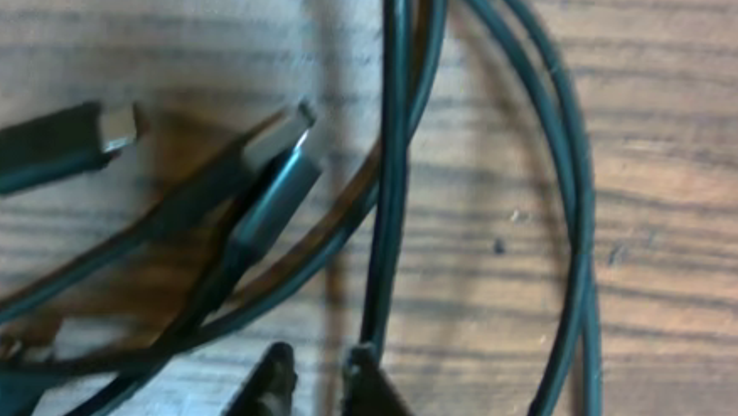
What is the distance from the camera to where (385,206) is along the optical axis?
0.382ft

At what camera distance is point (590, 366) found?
138 mm

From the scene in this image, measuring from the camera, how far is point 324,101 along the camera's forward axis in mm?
111

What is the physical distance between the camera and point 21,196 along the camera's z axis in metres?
0.099

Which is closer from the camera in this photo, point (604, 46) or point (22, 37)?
point (22, 37)

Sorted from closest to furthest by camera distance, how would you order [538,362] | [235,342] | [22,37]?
1. [22,37]
2. [235,342]
3. [538,362]

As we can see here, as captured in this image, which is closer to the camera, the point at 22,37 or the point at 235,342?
the point at 22,37

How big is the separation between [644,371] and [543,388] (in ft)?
0.093

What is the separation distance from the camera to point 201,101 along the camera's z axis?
0.344 feet

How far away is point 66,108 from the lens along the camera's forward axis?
9.7cm

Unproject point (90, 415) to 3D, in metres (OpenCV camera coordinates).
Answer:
(-0.057, 0.042, 0.108)

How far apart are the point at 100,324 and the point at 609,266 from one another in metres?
0.115

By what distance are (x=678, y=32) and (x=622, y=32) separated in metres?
0.015

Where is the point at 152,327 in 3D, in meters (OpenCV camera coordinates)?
(-0.044, 0.024, 0.110)

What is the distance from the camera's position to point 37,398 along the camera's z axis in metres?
0.106

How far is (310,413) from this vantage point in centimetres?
12.2

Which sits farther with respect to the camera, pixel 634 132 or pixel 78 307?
pixel 634 132

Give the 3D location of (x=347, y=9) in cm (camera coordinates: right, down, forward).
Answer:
(-0.4, -4.0, 10.9)

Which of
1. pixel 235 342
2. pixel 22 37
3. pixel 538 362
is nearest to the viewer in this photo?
pixel 22 37

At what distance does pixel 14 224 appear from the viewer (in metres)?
0.100

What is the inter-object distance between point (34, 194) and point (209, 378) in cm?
5.1

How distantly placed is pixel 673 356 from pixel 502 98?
0.081 metres
